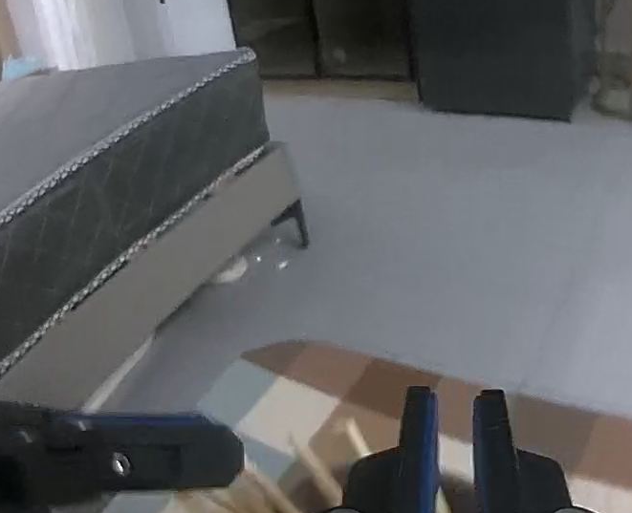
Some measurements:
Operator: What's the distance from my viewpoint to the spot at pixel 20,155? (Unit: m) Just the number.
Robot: 0.92
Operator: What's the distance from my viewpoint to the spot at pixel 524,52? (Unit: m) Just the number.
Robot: 1.54
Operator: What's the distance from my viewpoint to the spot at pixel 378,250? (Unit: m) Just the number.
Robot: 1.24
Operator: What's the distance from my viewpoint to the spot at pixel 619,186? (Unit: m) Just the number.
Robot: 1.26
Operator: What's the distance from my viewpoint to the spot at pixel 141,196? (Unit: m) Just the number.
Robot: 0.94
